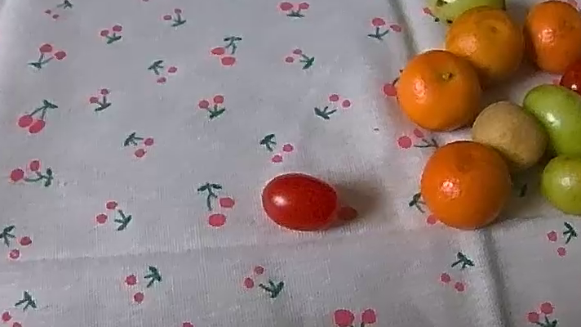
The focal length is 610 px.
Input: teleop here, will the red tomato @ (298, 203) fit between the pads at 0.05 m open?
A. No
B. Yes
Output: B
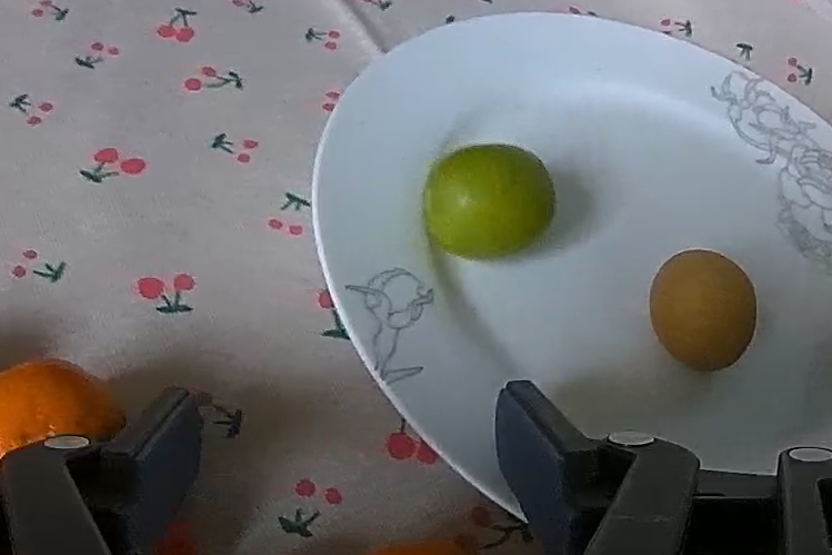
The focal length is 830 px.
Input: teleop here, will the green fruit @ (487, 201) fit between the pads at 0.02 m open?
A. No
B. Yes
Output: A
